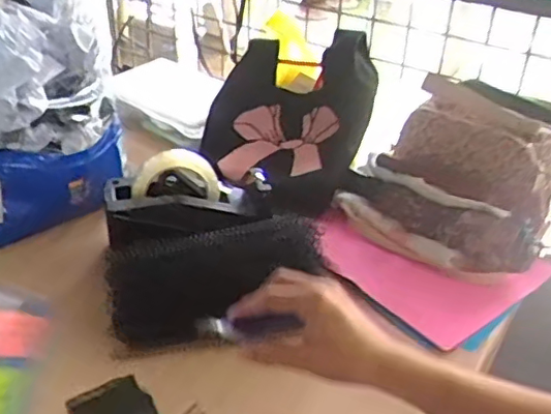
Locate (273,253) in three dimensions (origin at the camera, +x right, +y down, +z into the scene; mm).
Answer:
(-3, 56, 771)

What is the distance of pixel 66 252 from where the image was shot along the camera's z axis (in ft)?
2.77

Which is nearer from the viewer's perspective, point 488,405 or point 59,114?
point 488,405

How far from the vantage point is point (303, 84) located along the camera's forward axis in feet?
3.73

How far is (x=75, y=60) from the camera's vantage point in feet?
2.47

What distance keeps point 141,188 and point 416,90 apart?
24.48 inches

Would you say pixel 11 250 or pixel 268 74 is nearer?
pixel 11 250

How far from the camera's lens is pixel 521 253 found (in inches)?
32.59

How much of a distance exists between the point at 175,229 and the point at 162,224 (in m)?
0.02

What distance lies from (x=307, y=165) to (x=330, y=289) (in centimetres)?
42.2

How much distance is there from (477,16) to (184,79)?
1.991 ft

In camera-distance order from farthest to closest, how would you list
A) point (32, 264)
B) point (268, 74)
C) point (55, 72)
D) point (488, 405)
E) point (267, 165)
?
point (268, 74) → point (267, 165) → point (32, 264) → point (55, 72) → point (488, 405)

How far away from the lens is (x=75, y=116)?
764mm

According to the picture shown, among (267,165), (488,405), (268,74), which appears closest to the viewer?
(488,405)

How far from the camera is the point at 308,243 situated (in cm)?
80.8

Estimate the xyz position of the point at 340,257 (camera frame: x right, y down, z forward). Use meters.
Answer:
(0.083, 0.064, 0.820)

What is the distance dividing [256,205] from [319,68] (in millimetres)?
351

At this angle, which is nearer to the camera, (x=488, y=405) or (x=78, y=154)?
(x=488, y=405)

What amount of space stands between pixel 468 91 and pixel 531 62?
0.14m

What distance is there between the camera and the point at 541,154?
86.0 centimetres

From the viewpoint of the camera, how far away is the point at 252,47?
1152 mm

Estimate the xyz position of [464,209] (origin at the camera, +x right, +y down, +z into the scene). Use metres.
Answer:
(0.253, 0.003, 0.869)

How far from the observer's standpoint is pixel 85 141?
2.621 feet
